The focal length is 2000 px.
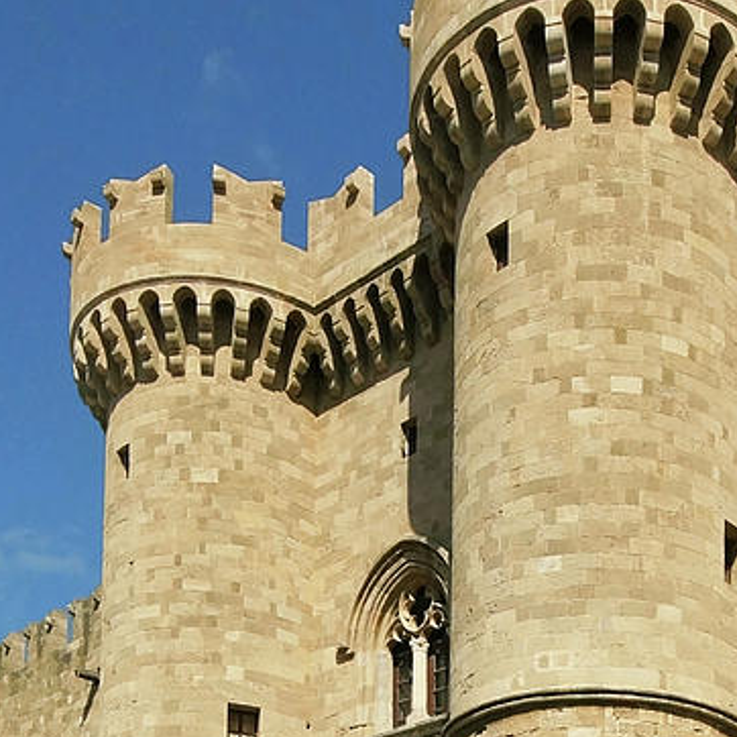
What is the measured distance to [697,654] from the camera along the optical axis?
17958 millimetres

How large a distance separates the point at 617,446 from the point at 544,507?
89 centimetres

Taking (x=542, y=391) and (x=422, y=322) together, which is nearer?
(x=542, y=391)

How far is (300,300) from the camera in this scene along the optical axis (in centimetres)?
2508

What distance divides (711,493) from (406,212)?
6513 millimetres

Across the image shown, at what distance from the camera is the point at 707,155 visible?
2012 centimetres

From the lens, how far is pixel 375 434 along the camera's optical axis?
24176mm

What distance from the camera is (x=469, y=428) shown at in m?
19.7

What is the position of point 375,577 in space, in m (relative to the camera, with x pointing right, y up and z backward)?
(0.08, -2.45, -23.40)

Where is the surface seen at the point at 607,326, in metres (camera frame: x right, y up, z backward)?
(2.26, 0.39, -18.93)

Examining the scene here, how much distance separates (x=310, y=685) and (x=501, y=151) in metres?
7.28

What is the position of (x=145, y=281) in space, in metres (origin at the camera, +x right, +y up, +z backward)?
(-2.75, 1.06, -25.02)

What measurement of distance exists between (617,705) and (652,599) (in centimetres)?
105

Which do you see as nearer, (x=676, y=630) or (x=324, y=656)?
(x=676, y=630)

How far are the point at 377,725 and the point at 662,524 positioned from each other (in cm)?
580

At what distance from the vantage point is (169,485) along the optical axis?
24.4 meters

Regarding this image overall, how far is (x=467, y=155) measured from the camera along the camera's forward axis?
2075cm

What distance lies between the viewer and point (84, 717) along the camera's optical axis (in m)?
29.5

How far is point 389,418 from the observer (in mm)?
23979

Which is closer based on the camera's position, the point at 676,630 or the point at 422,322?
the point at 676,630

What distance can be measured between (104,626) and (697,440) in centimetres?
897
